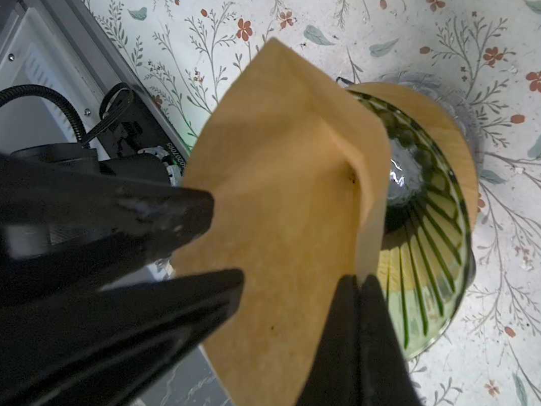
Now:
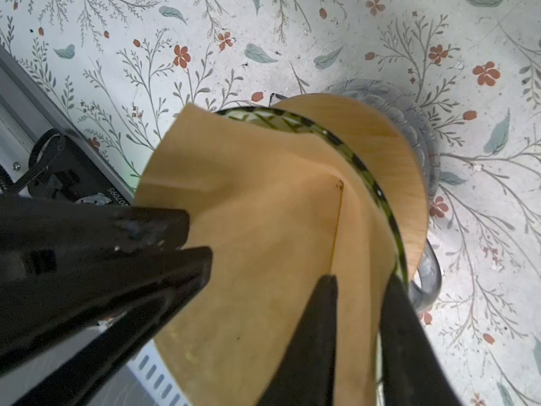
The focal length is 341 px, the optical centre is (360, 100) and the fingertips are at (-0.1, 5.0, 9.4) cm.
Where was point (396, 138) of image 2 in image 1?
[455, 132]
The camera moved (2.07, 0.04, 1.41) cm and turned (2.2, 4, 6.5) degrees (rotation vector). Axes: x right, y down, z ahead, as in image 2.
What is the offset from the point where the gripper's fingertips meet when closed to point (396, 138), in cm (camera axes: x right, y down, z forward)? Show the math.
Match in image 1: (455, 132)
Lens distortion: small
With the camera's turn undone = (455, 132) rotated by (-2.2, -4, -6.5) degrees = (434, 135)
Parallax in x = 434 - 396 = 38 px
Pixels from centre = 434 - 360 = 74 px
Depth = (focal length × move right - pixels from centre × move ahead) / parallax = (341 × 2.07 - 74 × 1.41) / 38 = (705.87 - 104.34) / 38 = 601.53 / 38 = 15.8 cm
Right of the camera = (x - centre x) × depth / focal length = (396 - 360) × 15.8 / 341 = 1.7 cm
Down from the camera = (y - centre y) × depth / focal length = (138 - 100) × 15.8 / 341 = 1.8 cm
Offset = (right, down, depth) - fingertips = (1.7, 1.8, 15.8) - (-0.1, 5.0, 9.4) = (1.8, -3.2, 6.4) cm
Is that point where the fingertips would close? no
